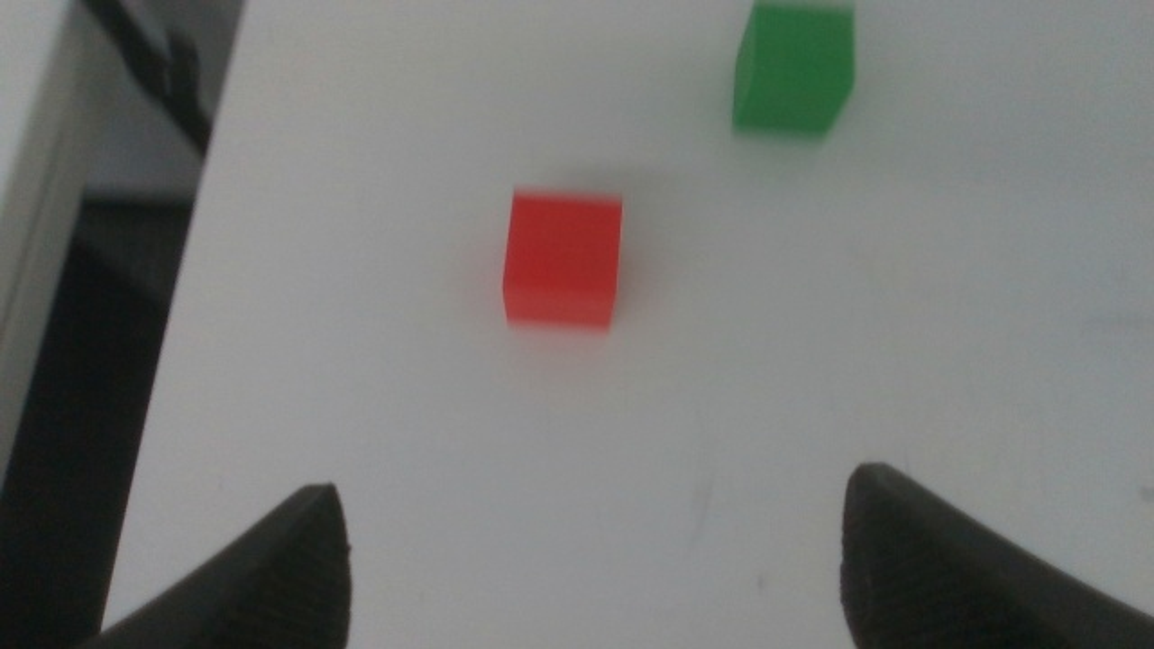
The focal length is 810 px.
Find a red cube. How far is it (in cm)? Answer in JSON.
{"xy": [563, 260], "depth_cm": 35.0}
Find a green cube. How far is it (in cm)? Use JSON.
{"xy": [796, 71], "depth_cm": 38.4}
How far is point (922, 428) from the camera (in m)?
0.383
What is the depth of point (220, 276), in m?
0.401
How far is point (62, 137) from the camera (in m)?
0.426
